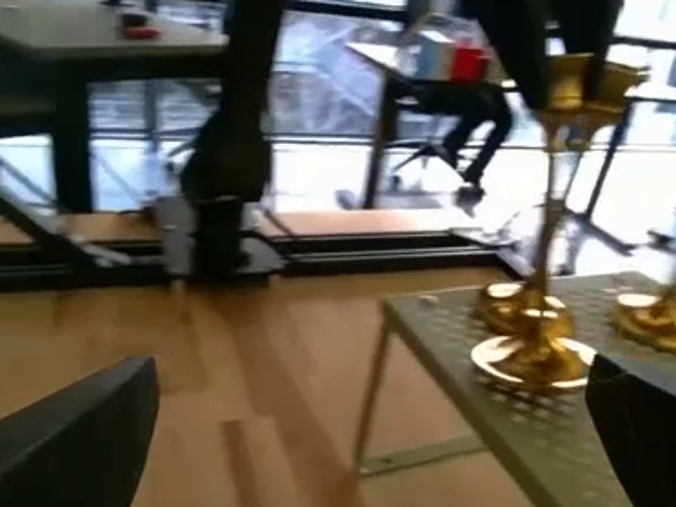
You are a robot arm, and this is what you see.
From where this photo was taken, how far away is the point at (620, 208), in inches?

141.2 in

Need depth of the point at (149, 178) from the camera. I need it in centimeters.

313.6 cm

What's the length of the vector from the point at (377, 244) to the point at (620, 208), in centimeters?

326.0 cm

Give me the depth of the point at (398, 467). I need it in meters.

0.455 m

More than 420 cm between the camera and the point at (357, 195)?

No

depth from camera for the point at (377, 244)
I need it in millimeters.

791 mm

